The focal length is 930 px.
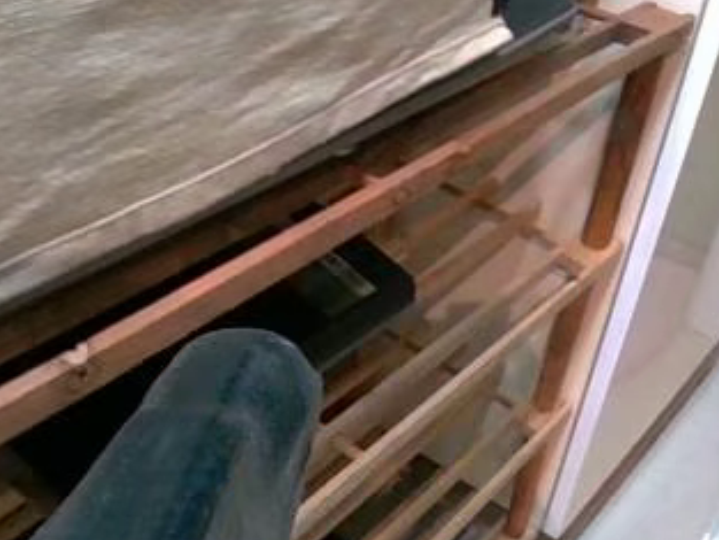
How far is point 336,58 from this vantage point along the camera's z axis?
35.4 cm

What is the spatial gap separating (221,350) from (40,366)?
0.750 ft

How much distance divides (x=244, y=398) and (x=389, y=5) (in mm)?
307

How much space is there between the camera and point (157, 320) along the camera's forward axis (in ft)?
1.052

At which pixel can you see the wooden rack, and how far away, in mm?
(426, 288), 662 mm

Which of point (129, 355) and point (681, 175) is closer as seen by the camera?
point (129, 355)

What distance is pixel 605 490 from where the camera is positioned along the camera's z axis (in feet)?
3.446

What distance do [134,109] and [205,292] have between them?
0.072m

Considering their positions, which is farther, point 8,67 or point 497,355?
point 497,355

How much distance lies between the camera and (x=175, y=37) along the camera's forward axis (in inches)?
11.43

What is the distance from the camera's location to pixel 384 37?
0.373 metres

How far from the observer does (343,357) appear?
55.4cm

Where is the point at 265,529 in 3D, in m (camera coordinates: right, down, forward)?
(-0.008, 0.024, 0.085)

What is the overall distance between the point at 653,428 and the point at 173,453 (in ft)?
3.703

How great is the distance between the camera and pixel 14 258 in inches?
11.08

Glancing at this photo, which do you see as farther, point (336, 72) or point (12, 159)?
point (336, 72)

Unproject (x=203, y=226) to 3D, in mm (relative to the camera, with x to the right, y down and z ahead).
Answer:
(-58, -16, 358)

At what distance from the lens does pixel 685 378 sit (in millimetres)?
1092
